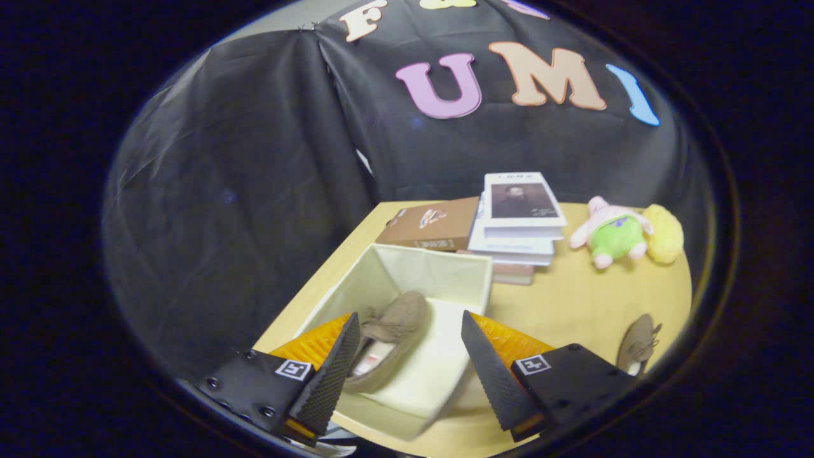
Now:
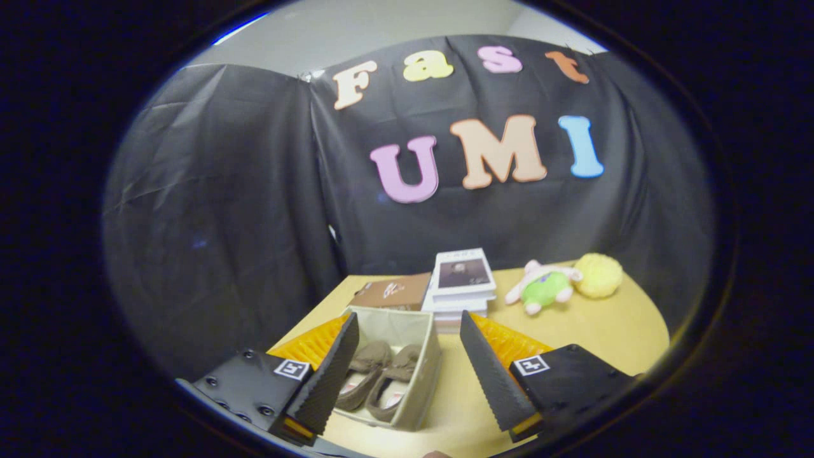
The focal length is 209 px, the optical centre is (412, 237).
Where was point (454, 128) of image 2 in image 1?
[493, 47]
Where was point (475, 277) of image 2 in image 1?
[537, 206]
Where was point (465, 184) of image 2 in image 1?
[515, 101]
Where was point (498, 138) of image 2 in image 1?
[548, 63]
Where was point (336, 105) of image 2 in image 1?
[348, 39]
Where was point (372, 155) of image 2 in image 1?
[399, 74]
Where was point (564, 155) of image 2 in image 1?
[620, 96]
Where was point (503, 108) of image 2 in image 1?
[545, 40]
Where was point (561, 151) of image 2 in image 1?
[617, 91]
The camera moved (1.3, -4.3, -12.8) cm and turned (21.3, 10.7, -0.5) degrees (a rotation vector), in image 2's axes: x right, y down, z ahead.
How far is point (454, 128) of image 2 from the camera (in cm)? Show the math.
Match in image 1: (493, 47)
Lens distortion: too large to triangulate
Depth ≈ 76.0 cm
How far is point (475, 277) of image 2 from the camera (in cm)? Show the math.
Match in image 1: (537, 206)
Lens distortion: too large to triangulate
Depth ≈ 54.7 cm
